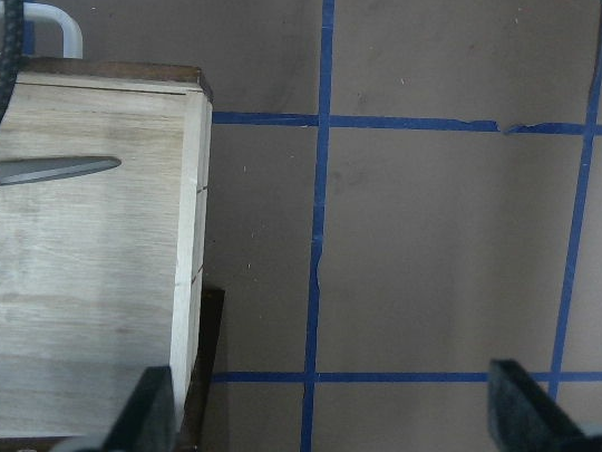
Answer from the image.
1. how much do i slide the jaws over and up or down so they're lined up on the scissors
17.5 cm left, 5.0 cm up.
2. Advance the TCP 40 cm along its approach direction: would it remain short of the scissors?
No.
